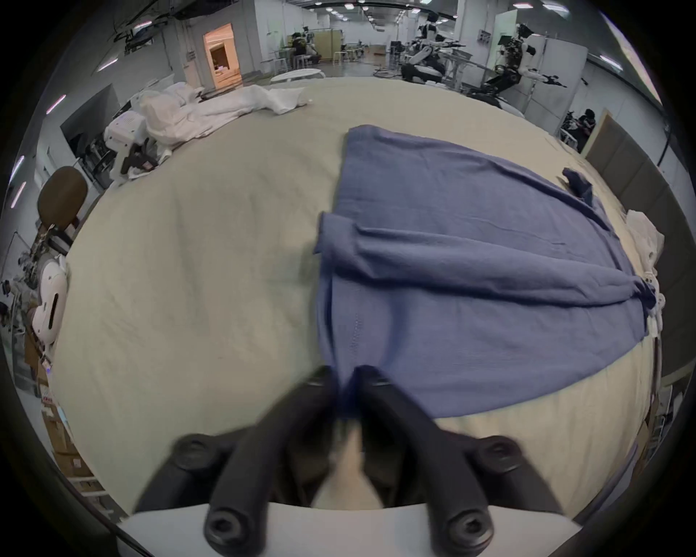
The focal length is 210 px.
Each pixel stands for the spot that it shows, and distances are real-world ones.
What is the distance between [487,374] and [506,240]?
137mm

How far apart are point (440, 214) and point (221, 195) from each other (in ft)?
0.830

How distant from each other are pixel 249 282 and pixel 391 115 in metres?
0.404

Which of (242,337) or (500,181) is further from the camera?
(500,181)

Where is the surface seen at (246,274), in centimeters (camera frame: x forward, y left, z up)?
(16.2, 8.7, 0.4)

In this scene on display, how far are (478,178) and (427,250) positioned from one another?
16.7cm

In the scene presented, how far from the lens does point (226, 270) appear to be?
0.539 ft

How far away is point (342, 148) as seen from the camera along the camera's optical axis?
24.9cm

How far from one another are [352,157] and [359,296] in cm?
18.2

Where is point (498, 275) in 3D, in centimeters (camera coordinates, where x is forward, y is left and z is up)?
(14.7, -13.0, 0.4)

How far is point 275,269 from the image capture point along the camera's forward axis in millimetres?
164

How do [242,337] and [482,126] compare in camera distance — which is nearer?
[242,337]

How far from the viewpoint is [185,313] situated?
146mm

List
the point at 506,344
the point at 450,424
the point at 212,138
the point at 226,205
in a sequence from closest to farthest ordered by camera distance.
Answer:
1. the point at 450,424
2. the point at 506,344
3. the point at 226,205
4. the point at 212,138

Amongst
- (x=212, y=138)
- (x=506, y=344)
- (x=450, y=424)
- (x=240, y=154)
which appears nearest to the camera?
(x=450, y=424)

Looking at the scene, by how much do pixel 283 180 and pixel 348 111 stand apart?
26.5 centimetres

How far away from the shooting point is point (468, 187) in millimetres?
198

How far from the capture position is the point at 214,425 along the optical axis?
0.352 ft

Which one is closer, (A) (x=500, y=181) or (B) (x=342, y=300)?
(B) (x=342, y=300)

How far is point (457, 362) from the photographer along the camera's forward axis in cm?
13.0

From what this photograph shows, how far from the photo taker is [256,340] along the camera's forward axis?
0.138 m

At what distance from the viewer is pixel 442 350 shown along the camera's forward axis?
13.2cm

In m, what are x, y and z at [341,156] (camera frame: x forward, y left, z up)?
(0.238, 0.009, 0.162)
